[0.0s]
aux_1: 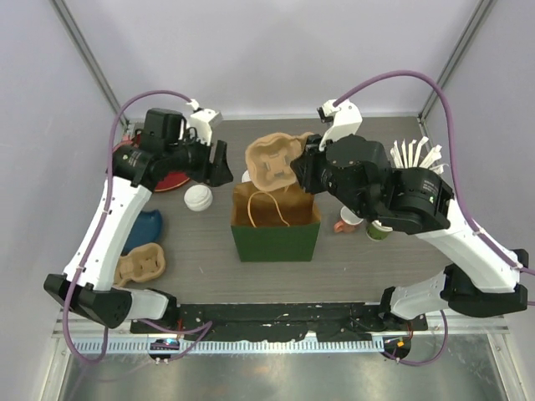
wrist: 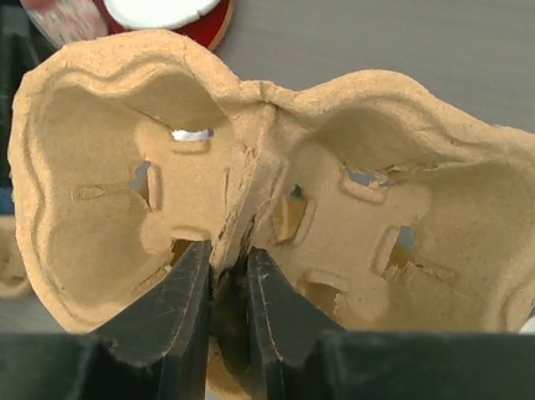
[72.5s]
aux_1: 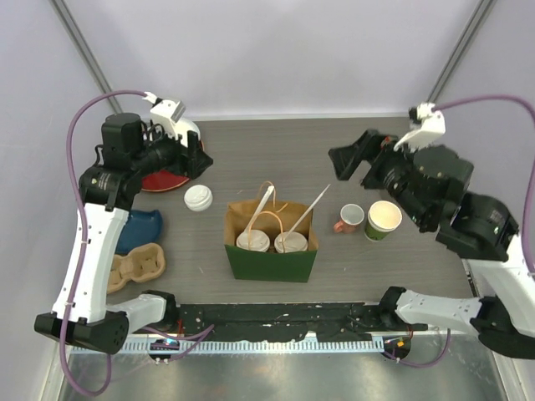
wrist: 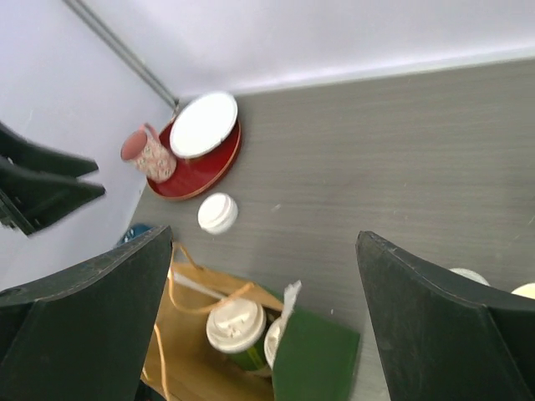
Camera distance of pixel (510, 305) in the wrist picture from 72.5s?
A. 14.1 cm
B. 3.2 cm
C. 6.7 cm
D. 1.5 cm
C.
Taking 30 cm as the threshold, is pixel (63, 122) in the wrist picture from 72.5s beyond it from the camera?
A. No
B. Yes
B.
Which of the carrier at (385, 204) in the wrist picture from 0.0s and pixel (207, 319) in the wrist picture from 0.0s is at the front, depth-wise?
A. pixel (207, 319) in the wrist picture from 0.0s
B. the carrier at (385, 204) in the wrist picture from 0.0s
A.
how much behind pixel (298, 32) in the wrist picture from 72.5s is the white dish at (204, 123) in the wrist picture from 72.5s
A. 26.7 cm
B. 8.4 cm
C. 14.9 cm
C.
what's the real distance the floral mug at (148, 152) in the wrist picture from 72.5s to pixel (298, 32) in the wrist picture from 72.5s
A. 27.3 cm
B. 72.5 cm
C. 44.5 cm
C.
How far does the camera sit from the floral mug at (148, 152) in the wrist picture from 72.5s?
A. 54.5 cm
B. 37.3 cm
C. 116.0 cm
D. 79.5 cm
D.
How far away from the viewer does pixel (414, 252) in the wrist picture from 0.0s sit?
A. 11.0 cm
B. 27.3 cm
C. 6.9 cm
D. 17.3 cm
D.
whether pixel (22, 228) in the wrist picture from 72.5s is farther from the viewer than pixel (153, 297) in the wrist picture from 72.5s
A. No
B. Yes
B.
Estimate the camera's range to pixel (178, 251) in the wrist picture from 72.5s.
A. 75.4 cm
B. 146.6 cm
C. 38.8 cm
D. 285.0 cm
A.
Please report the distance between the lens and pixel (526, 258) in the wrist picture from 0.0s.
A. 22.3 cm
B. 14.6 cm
B.
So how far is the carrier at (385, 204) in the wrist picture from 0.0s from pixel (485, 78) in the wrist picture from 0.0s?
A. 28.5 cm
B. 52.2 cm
B.
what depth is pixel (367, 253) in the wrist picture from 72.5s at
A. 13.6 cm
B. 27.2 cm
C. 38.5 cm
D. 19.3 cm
A.
